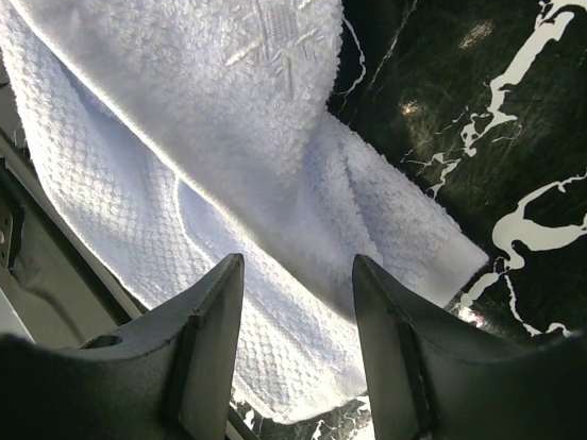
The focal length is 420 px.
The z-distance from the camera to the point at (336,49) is 14 centimeters.
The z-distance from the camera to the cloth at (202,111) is 12 centimeters.
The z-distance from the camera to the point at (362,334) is 13 centimeters.
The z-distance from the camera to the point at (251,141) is 13 centimeters.
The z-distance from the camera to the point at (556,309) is 13 centimeters.
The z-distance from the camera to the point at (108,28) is 10 centimeters.
